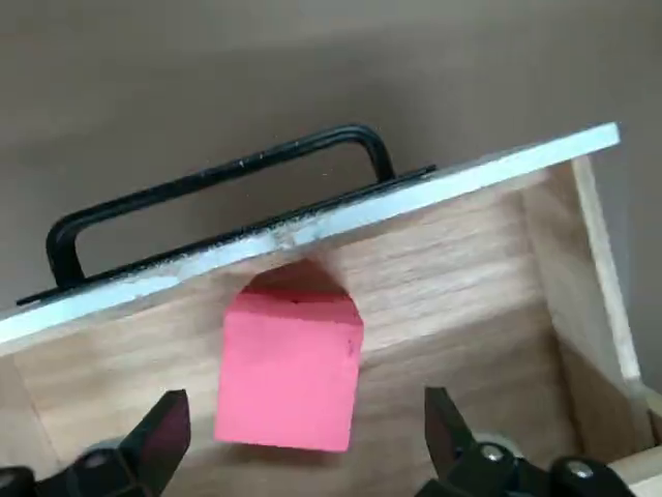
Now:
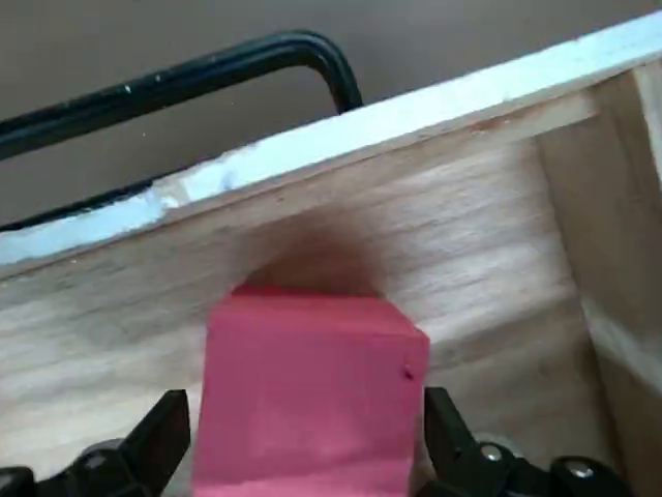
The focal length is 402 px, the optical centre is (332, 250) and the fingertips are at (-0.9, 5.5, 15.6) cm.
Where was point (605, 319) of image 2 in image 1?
[564, 317]
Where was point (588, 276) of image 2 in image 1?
[551, 287]
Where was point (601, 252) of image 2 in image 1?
[558, 269]
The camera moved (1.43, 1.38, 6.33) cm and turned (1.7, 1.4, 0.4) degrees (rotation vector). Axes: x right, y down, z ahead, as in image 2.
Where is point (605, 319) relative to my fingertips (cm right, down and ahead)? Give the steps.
Same point in image 1: (564, 317)
Lens distortion: small
With the camera's turn undone = (564, 317) rotated by (-1.7, -1.4, -0.4) degrees = (553, 327)
Disparity in x = 553 - 605 = -52 px
Pixels from centre = 553 - 332 = 221 px
Depth = (focal length * move right - pixels from centre * move ahead) / disparity = (402 * 1.43 - 221 * 6.33) / (-52) = (574.86 - 1398.93) / (-52) = -824.07 / (-52) = 15.8 cm
Right of the camera = (x - centre x) * depth / focal length = (605 - 332) * 15.8 / 402 = 10.7 cm
Down from the camera = (y - centre y) * depth / focal length = (319 - 250) * 15.8 / 402 = 2.7 cm
Offset = (right, down, depth) - fingertips = (10.7, 2.7, 15.8) - (-0.9, 5.5, 15.6) = (11.6, -2.8, 0.2) cm
Would the fingertips close on that exact spot? no
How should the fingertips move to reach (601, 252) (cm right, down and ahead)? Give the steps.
Same point in image 1: (558, 269)
Lens distortion: small
With the camera's turn undone = (558, 269) rotated by (-1.7, -1.4, -0.4) degrees = (546, 279)
Disparity in x = 546 - 601 = -55 px
Pixels from centre = 546 - 332 = 214 px
Depth = (focal length * move right - pixels from centre * move ahead) / disparity = (402 * 1.43 - 214 * 6.33) / (-55) = (574.86 - 1354.62) / (-55) = -779.76 / (-55) = 14.2 cm
Right of the camera: about 9.7 cm
Down from the camera: about 0.1 cm
Offset = (right, down, depth) - fingertips = (9.7, 0.1, 14.2) - (-0.9, 5.5, 15.6) = (10.6, -5.4, -1.4) cm
Would the fingertips close on that exact spot? no
